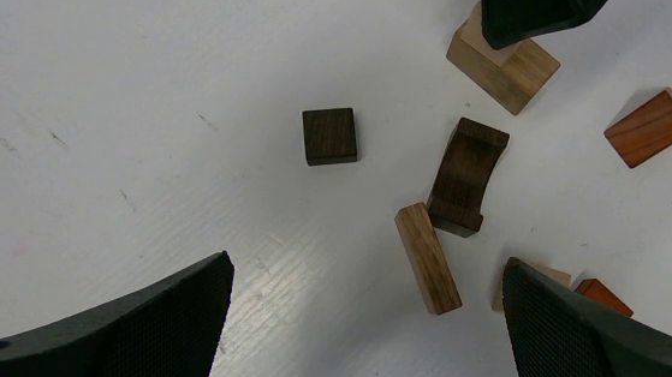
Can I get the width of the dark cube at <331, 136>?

2.9 cm.

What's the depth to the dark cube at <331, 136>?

27.3 cm.

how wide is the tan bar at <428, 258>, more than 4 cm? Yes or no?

No.

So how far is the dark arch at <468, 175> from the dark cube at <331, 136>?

8.3 cm.

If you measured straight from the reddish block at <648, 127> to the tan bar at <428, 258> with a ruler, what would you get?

16.2 cm.

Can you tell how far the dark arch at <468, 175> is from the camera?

27.6 cm.

